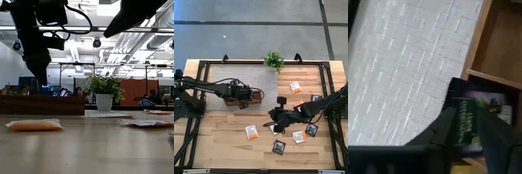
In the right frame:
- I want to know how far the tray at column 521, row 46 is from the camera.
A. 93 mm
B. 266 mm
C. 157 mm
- C
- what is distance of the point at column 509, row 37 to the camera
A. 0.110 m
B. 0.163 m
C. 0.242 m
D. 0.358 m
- B
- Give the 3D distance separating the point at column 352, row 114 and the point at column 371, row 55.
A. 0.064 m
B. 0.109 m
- B
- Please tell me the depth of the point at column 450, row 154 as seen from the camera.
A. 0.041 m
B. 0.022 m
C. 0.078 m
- C
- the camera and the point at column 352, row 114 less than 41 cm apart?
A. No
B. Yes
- B
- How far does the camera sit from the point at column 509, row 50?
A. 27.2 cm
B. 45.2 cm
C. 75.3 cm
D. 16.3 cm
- D
